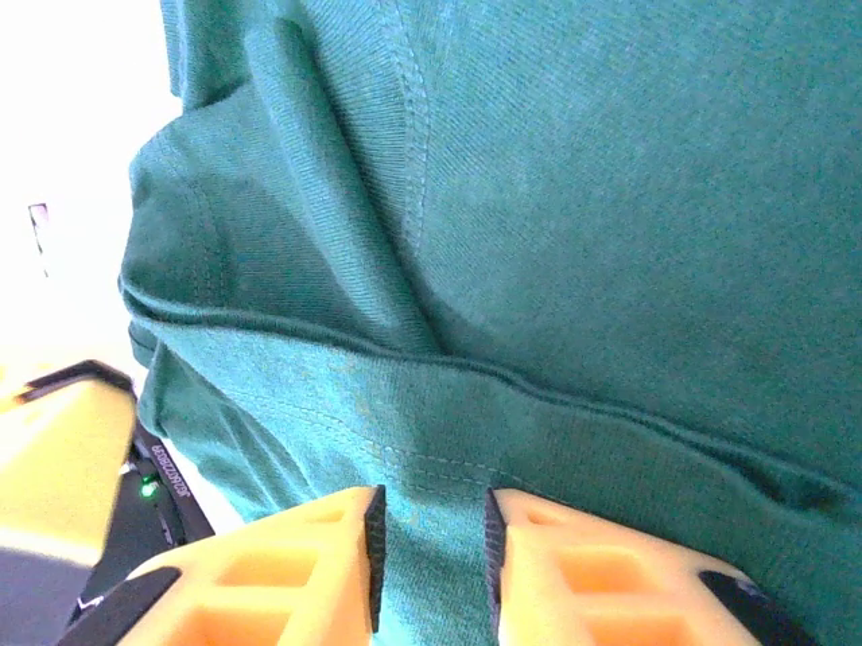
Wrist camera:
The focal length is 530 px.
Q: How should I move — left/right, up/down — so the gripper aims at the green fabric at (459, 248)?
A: You point straight at the green fabric after moving 0.004 metres to the right and 0.043 metres up.
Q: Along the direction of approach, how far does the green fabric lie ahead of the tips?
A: The approach depth from the fingertips to the green fabric is about 0.019 metres.
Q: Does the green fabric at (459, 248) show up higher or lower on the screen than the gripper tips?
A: The green fabric at (459, 248) is higher in the picture.
